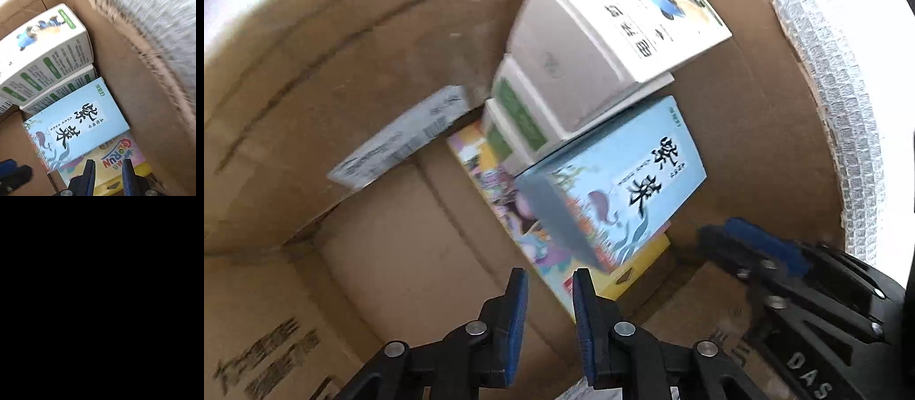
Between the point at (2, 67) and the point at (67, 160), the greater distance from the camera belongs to the point at (67, 160).
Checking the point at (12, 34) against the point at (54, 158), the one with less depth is the point at (12, 34).
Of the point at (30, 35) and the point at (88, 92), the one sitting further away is the point at (88, 92).
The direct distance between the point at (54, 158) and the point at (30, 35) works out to 0.142 m.
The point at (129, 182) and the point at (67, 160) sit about 0.106 m from each other.
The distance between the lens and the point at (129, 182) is 0.084 m.
